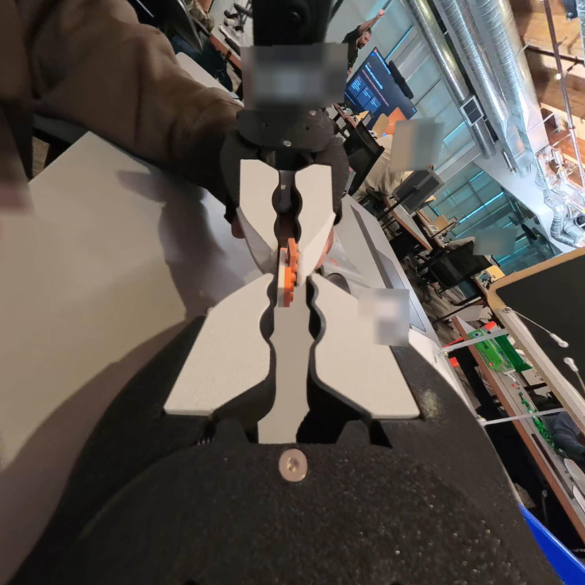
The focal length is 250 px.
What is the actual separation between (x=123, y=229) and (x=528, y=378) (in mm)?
4354

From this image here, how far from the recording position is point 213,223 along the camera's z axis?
0.983ft

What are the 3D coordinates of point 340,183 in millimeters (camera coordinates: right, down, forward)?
(34, -77, 176)

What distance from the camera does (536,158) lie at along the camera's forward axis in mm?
4806

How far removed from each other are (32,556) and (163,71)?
34.5 cm

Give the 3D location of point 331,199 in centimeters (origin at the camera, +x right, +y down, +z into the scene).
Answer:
(2.7, -6.3, 16.9)

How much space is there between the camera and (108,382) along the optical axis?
0.494ft

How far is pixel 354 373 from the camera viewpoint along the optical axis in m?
0.07

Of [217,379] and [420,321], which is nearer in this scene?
[217,379]

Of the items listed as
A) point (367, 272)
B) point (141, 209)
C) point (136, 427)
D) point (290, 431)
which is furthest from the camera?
point (367, 272)

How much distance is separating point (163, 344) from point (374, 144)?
240.7 centimetres

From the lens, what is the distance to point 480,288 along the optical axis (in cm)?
367.9

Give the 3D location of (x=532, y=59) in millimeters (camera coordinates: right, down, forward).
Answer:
(3929, -3807, 4033)

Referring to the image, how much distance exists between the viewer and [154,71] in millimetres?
239

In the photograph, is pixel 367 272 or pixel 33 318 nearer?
pixel 33 318

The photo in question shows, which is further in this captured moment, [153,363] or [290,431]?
[290,431]

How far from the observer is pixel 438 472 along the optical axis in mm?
53

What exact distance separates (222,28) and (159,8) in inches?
62.29

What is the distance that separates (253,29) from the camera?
0.15 meters

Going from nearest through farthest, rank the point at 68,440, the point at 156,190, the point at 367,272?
the point at 68,440, the point at 156,190, the point at 367,272

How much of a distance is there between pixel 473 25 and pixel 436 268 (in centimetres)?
390.3

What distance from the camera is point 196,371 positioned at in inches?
2.90

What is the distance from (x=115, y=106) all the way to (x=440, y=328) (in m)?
4.50
